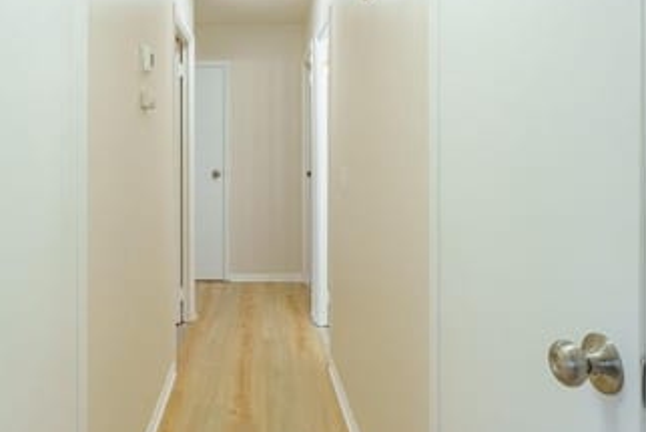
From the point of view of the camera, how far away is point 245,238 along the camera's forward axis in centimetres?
526

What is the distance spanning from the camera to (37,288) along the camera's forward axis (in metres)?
1.19

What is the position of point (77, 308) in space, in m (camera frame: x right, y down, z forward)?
(-0.64, 0.24, 1.44)

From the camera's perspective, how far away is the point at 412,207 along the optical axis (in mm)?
1578

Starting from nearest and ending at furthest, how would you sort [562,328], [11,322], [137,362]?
1. [562,328]
2. [11,322]
3. [137,362]

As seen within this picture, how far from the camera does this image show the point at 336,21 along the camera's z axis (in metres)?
2.95

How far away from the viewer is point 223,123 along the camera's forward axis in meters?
5.10

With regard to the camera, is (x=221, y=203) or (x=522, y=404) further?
(x=221, y=203)

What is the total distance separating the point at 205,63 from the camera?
4997mm

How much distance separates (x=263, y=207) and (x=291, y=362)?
210 cm

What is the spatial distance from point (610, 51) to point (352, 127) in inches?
72.0

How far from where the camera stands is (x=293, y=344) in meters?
3.72

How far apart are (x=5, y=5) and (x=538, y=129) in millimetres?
969

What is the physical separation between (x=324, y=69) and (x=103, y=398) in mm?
2742

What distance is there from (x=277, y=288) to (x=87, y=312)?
3629 mm

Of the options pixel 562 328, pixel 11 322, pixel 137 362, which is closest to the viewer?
pixel 562 328

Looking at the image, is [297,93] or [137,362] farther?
[297,93]

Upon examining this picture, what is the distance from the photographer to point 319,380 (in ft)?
10.5

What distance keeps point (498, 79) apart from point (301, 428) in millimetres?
2029

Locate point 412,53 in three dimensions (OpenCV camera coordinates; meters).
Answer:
(0.24, -0.45, 1.54)

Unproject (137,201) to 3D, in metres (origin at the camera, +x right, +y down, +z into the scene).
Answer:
(-0.73, -0.06, 2.15)

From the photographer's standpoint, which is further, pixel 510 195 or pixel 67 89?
pixel 67 89

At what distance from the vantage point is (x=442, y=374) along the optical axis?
4.50ft
